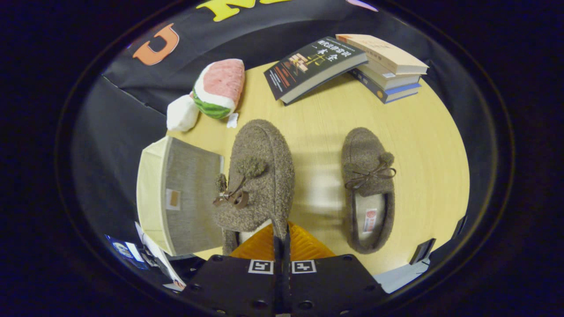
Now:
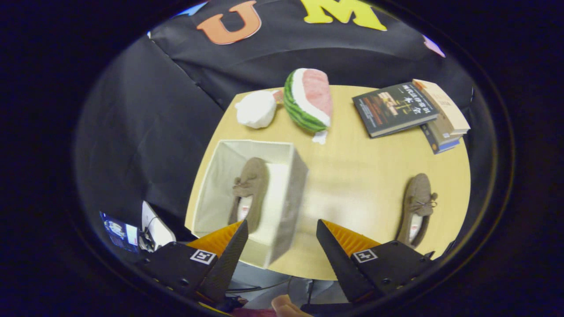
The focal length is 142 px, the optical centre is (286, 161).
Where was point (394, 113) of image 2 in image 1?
[303, 69]
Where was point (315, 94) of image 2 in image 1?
[213, 82]
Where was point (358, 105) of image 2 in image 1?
[268, 77]
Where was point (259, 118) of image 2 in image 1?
[180, 121]
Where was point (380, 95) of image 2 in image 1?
[290, 58]
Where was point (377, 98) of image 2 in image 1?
[287, 62]
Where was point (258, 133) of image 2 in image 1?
[189, 134]
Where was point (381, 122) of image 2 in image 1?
[289, 84]
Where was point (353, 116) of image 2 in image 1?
[267, 90]
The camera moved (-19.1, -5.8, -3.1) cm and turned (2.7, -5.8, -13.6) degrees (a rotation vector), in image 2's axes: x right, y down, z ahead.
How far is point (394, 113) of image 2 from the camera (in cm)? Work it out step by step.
Match in image 1: (303, 69)
Lens distortion: too large to triangulate
Depth: about 30.5 cm
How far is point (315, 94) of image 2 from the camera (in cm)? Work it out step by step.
Match in image 1: (213, 82)
Lens distortion: too large to triangulate
Depth: about 35.5 cm
